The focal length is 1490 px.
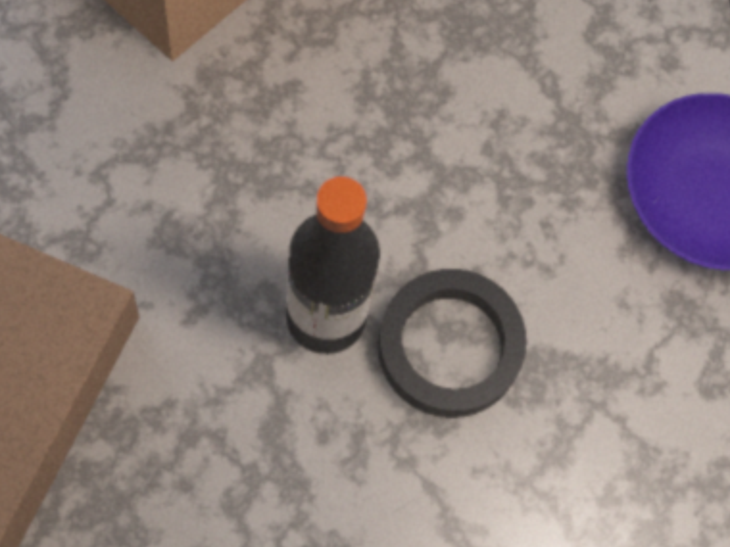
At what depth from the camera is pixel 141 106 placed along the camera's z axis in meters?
1.16

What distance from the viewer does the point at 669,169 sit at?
1.17 meters

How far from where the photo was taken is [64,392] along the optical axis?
102.2cm

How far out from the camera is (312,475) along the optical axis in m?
1.08
